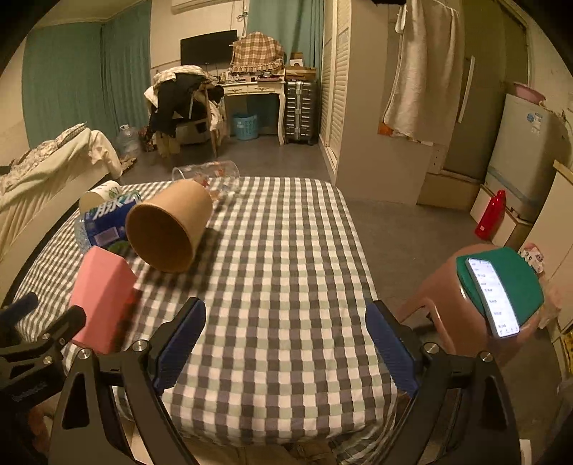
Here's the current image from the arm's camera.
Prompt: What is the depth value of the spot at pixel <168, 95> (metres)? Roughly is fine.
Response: 1.18m

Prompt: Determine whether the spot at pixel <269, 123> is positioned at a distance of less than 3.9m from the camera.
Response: Yep

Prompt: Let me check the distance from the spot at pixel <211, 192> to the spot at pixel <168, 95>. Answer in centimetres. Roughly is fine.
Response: 151cm

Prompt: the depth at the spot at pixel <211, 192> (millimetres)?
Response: 308mm

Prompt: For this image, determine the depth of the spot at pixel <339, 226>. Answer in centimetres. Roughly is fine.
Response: 30cm

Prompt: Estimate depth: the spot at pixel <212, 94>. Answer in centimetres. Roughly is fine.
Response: 154cm

